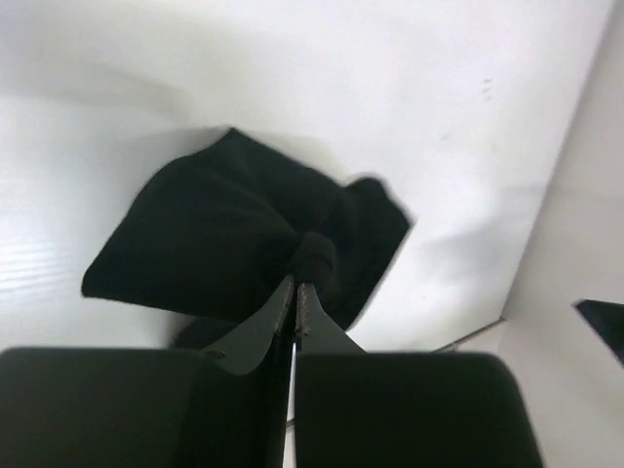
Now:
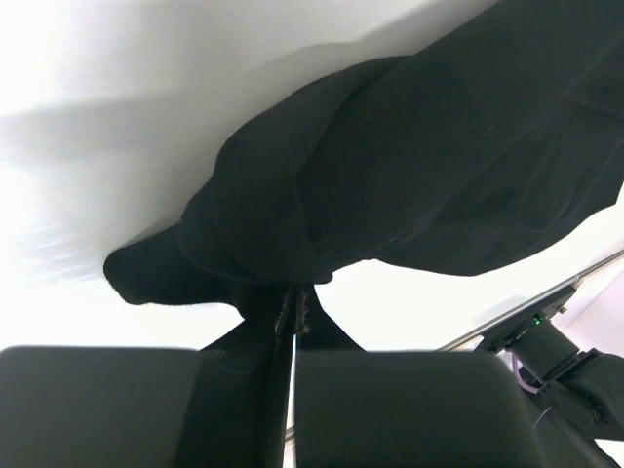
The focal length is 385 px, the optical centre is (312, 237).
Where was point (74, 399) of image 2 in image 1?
on the gripper
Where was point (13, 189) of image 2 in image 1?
[106, 206]
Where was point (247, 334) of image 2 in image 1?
on the gripper
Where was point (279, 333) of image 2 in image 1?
on the gripper
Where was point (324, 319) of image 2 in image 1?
on the gripper
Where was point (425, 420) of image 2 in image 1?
on the gripper
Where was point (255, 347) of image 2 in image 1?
on the gripper
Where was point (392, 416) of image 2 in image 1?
on the gripper
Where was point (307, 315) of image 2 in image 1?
on the gripper
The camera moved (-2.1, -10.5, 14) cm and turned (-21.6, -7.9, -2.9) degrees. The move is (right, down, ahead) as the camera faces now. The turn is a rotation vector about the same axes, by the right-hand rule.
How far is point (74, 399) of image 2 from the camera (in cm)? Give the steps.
Same point in image 1: it moves with the camera, so can't triangulate
Depth ≈ 3.1 cm
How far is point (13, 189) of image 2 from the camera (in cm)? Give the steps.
Same point in image 1: (106, 206)
Lens distortion: small
Without the rotation = (106, 206) rotated by (21.6, 7.9, 2.9) degrees = (158, 45)
Disparity in x = 158 - 13 = 145 px
Pixels from centre = 158 - 312 = -154 px
Depth = (focal length · move right - pixels from centre · move ahead) / disparity = (385 · (-2.1) - (-154) · 14) / 145 = (-808.5 - (-2156)) / 145 = 1347.5 / 145 = 9.3 cm
